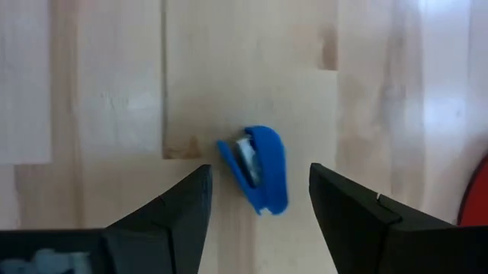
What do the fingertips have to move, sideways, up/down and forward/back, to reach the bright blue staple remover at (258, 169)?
Estimate: 0.3 cm to the left, 0.4 cm up and 0.1 cm forward.
